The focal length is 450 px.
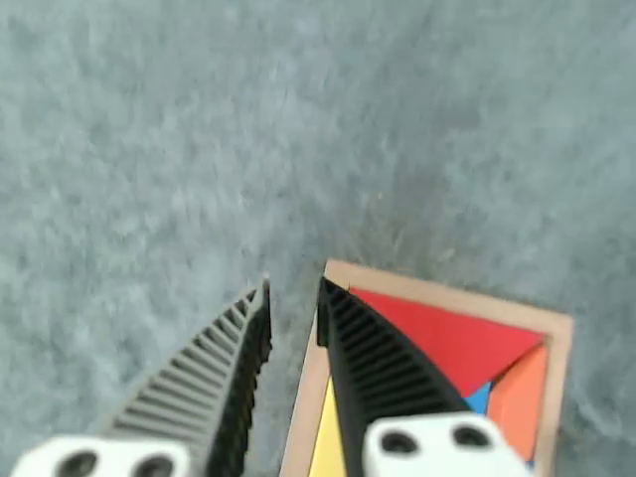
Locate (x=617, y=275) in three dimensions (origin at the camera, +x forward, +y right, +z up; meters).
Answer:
(0.225, 0.150, -0.018)

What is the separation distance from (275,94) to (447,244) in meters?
0.103

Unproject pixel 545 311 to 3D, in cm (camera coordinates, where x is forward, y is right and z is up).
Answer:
(20.6, 10.4, -3.3)

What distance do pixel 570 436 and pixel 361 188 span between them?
154 mm

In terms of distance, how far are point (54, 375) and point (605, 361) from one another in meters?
0.246

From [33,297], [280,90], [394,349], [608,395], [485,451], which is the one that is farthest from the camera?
[608,395]

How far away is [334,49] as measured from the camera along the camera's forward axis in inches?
7.98

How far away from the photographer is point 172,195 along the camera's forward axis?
186 mm

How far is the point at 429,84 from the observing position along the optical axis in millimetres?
211

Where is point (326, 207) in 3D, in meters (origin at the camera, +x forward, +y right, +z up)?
(0.198, 0.004, 0.014)

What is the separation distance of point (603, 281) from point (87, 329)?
0.776 ft

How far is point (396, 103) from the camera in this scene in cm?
20.7

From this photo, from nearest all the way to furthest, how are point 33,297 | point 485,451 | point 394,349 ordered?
point 485,451 → point 394,349 → point 33,297

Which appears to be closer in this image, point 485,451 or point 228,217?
point 485,451

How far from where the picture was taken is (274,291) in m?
0.191

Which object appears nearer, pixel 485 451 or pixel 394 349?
pixel 485 451

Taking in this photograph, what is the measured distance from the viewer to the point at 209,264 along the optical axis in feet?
0.612

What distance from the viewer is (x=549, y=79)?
224mm

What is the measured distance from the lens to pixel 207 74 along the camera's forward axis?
19.1 centimetres

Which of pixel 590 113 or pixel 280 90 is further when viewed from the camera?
pixel 590 113

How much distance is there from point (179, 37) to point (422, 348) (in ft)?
0.550

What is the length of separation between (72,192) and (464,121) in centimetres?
17.4

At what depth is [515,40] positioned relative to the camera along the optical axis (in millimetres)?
221
